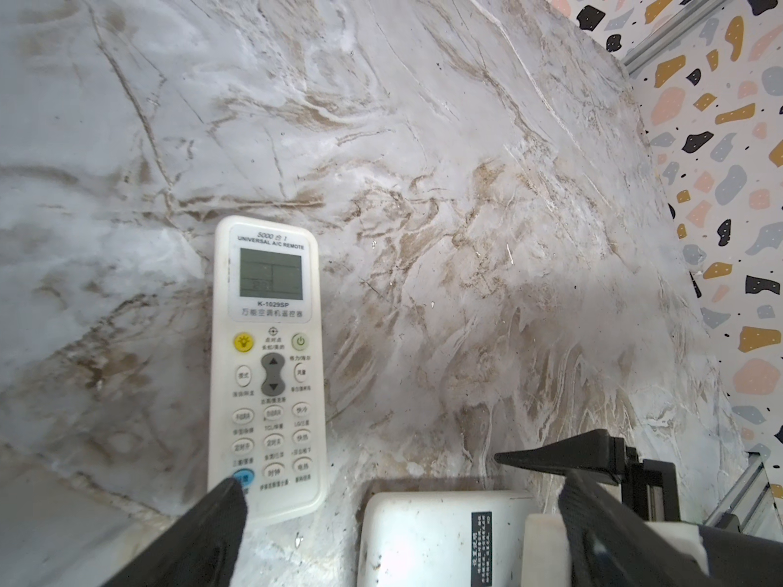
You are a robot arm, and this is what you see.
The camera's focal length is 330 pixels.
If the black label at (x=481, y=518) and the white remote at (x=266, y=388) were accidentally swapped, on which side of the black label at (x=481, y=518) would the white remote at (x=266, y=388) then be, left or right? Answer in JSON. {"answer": "right"}
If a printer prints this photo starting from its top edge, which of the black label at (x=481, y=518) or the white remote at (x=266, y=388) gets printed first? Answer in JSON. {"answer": "the white remote"}
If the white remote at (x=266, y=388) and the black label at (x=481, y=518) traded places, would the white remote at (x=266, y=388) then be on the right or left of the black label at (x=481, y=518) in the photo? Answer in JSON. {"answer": "right"}
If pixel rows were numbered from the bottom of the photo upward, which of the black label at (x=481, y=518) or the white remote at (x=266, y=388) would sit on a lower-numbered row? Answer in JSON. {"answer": "the black label"}
